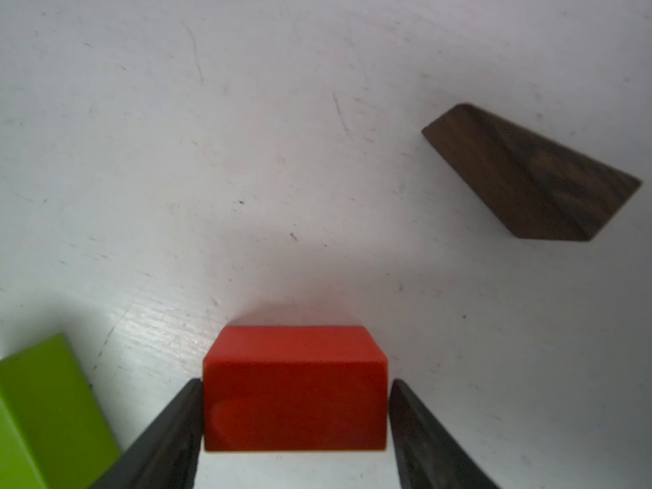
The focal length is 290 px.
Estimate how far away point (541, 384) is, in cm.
12.4
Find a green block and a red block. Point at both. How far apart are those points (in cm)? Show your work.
Green block: at (13, 428), depth ≈ 9.4 cm
Red block: at (295, 384), depth ≈ 8.8 cm
Offset in the image plane ≈ 9.4 cm
Depth offset = 9.4 - 8.8 = 0.6 cm
Straight-line distance = √(offset in the image plane² + depth offset²) = √(9.4² + 0.6²) = 9.4 cm
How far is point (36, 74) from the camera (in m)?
0.114
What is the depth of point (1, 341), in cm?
11.7
